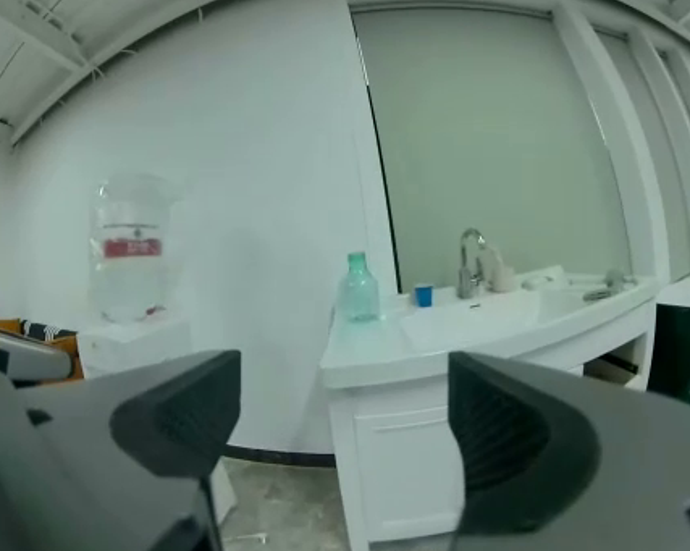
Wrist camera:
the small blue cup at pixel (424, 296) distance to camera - 0.866 m
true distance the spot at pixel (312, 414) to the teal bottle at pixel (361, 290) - 0.637 m
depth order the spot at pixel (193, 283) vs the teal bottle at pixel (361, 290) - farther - the spot at pixel (193, 283)
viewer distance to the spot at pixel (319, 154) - 0.941 m
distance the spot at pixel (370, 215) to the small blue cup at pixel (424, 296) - 0.371 m
